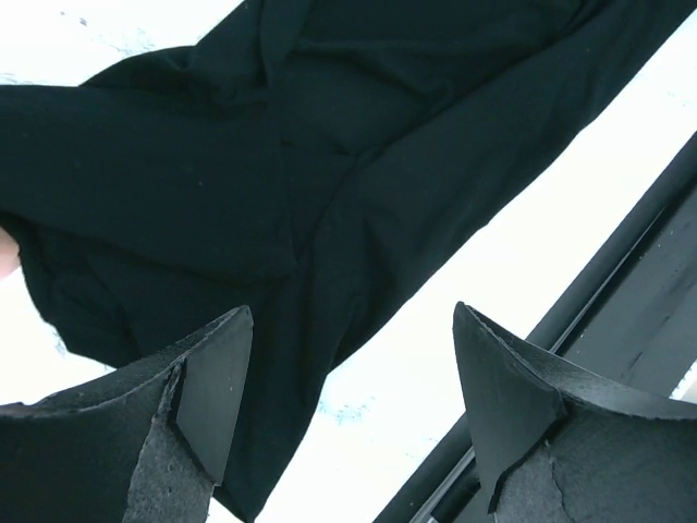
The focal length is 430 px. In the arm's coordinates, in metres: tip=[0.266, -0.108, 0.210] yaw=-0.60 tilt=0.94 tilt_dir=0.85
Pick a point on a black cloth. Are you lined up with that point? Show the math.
Black cloth: at (294, 166)
Where the gripper would land if it went straight down: (315, 299)
Gap right in the image ≈ -0.017 m
Gap up in the image ≈ 0.102 m
Image right, in the arm's axes = (cos(yaw), sin(yaw)) = (cos(-0.60), sin(-0.60)) = (0.825, -0.565)
Image up, in the arm's axes = (-sin(yaw), cos(yaw)) = (0.565, 0.825)
Move = gap right × image right + gap up × image up = -0.017 × (0.825, -0.565) + 0.102 × (0.565, 0.825) = (0.044, 0.094) m
Target = tip + move = (0.266, -0.108) + (0.044, 0.094) = (0.310, -0.014) m
Distance to move = √(0.044² + 0.094²) = 0.104 m
Lined up (within 0.02 m)? 0.104 ≥ 0.02, so no
